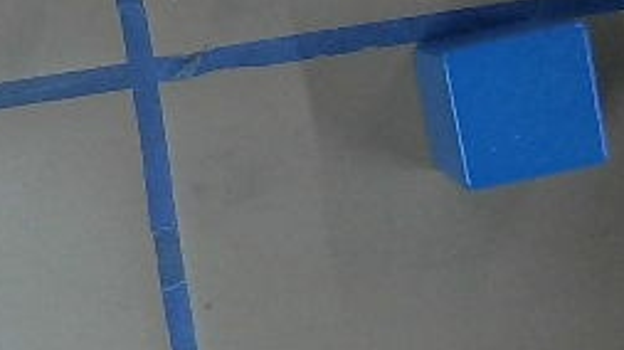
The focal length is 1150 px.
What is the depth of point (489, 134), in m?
0.389
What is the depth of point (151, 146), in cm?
44.4
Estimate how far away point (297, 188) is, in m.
0.444
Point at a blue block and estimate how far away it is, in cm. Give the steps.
Position in the image: (511, 94)
Opposite edges: (498, 29), (525, 177)
Size in the image = sqrt((525 - 498)**2 + (177 - 29)**2) = 150 px
Actual size ~ 5.1 cm
Depth = focal length * actual size / size in the image = 1150 * 5.1 / 150 = 39.1 cm
